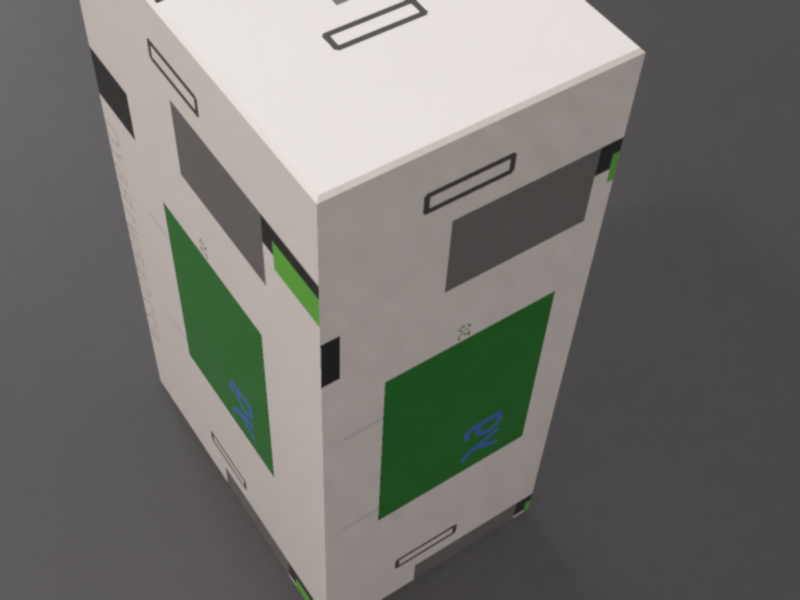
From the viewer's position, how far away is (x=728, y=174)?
16.24 inches

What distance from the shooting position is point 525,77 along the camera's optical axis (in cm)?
19.6

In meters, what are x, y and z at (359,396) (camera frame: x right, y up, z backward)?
(-0.008, -0.018, -0.228)

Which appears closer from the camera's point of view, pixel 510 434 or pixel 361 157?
pixel 361 157

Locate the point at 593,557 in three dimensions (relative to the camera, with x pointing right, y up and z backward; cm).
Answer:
(5.2, -6.9, -32.2)

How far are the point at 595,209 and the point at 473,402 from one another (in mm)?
54

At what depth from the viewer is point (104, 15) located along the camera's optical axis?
23.2 centimetres

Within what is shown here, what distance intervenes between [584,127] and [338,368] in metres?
0.061

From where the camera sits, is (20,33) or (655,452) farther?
(20,33)

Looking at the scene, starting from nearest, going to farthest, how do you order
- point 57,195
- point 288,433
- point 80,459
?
point 288,433 < point 80,459 < point 57,195

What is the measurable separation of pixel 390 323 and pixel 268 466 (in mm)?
79

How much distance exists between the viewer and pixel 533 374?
268mm

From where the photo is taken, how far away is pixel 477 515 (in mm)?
310

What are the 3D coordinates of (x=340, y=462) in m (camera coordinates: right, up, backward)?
(-0.012, -0.033, -0.242)

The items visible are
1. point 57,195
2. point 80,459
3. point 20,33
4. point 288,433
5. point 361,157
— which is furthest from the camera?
point 20,33

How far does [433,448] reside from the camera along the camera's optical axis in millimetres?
264

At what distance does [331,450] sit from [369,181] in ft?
0.239

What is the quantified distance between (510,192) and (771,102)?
0.261 m

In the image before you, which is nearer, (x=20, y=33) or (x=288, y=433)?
(x=288, y=433)

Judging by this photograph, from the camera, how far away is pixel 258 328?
9.27 inches

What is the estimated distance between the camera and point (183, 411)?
341 millimetres

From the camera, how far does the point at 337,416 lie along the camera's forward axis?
0.228 meters

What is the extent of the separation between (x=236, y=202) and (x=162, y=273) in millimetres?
81
